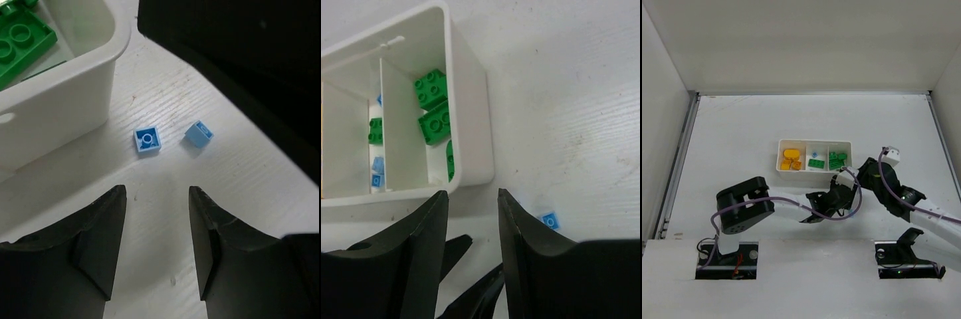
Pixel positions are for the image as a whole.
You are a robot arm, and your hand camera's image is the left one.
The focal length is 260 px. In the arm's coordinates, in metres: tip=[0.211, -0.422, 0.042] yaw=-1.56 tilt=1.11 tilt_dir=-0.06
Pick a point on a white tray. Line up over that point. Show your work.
White tray: pixel (56, 86)
Where the gripper would land: (155, 196)
Offset right in the picture ≈ -0.043 m
Offset up in the picture ≈ 0.030 m
Picture right, in the arm's axes = (cos(yaw), sin(yaw)) = (cos(-1.56), sin(-1.56)) = (0.011, -1.000)
Picture up, in the arm's axes = (-sin(yaw), cos(yaw)) = (1.000, 0.011)
Move = offset right · picture right + offset up · picture up = -0.043 · (0.011, -1.000) + 0.030 · (1.000, 0.011) = (0.030, 0.043) m
New position = tip + move = (0.211, -0.422) + (0.030, 0.043) = (0.241, -0.379) m
Length of the move = √(0.030² + 0.043²) = 0.052 m
Lined up to begin with (within 0.02 m)? 0.052 ≥ 0.02, so no
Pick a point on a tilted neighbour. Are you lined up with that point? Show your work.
Tilted neighbour: pixel (199, 133)
Where the gripper would land: (155, 196)
Offset right in the picture ≈ 0.028 m
Offset up in the picture ≈ 0.042 m
Picture right, in the arm's axes = (cos(yaw), sin(yaw)) = (cos(-1.56), sin(-1.56)) = (0.011, -1.000)
Picture up, in the arm's axes = (-sin(yaw), cos(yaw)) = (1.000, 0.011)
Move = offset right · picture right + offset up · picture up = 0.028 · (0.011, -1.000) + 0.042 · (1.000, 0.011) = (0.042, -0.028) m
New position = tip + move = (0.211, -0.422) + (0.042, -0.028) = (0.253, -0.450) m
Length of the move = √(0.042² + (-0.028)²) = 0.050 m
Lined up (within 0.02 m)? 0.050 ≥ 0.02, so no
